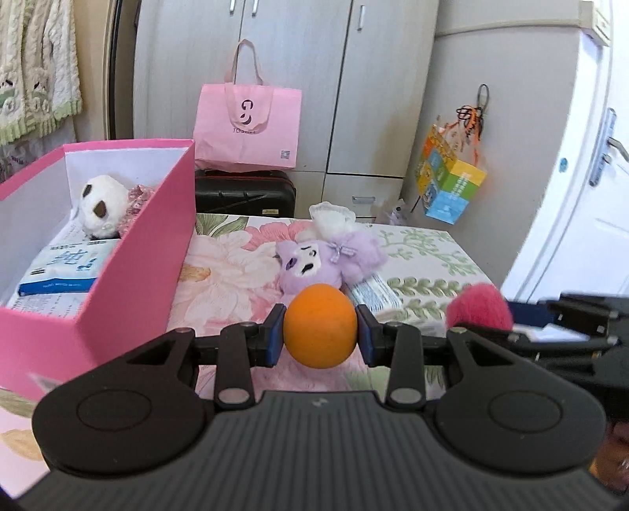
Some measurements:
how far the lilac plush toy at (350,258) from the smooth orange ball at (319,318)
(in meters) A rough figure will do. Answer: approx. 0.14 meters
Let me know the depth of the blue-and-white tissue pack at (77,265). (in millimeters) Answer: approx. 214 millimeters
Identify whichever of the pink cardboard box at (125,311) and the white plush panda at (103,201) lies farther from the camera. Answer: the white plush panda
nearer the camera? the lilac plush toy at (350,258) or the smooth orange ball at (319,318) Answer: the smooth orange ball
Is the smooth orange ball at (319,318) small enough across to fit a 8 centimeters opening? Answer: yes
